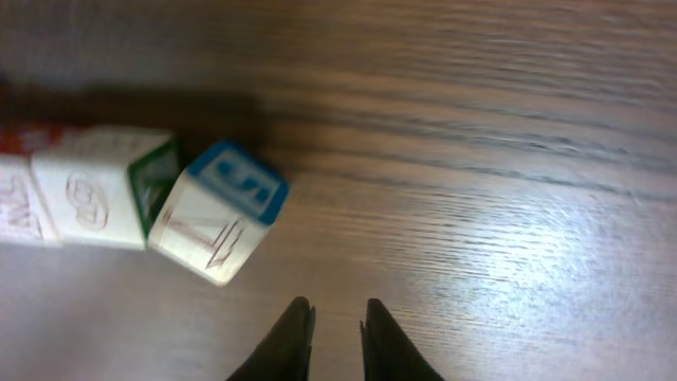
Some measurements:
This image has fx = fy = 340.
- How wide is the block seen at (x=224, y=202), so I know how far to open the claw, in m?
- around 0.029 metres
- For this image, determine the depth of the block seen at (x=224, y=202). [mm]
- around 100 millimetres
